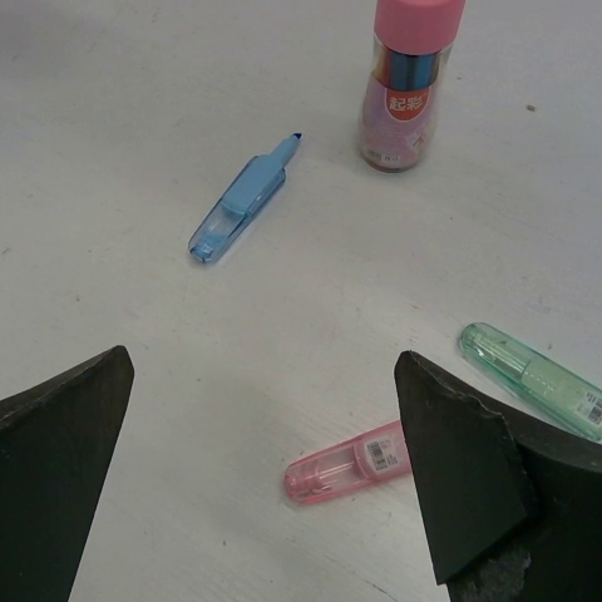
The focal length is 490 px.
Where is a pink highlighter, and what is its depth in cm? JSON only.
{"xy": [373, 458], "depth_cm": 24.4}
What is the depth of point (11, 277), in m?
0.317
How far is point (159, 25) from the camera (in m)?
0.407
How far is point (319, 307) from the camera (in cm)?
29.4
